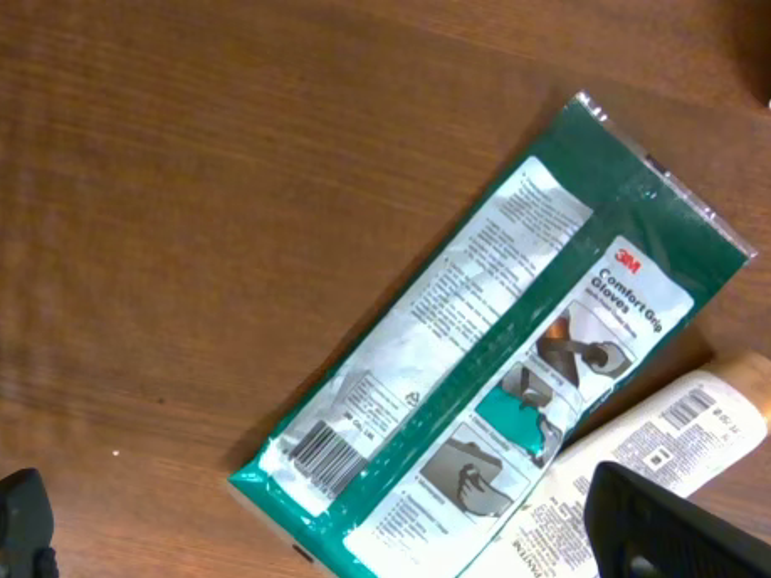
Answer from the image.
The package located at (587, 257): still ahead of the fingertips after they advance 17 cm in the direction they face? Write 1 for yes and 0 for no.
1

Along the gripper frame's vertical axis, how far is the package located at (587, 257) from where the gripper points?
down by 4.4 cm

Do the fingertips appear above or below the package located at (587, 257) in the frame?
below

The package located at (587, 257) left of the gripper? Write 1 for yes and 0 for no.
0

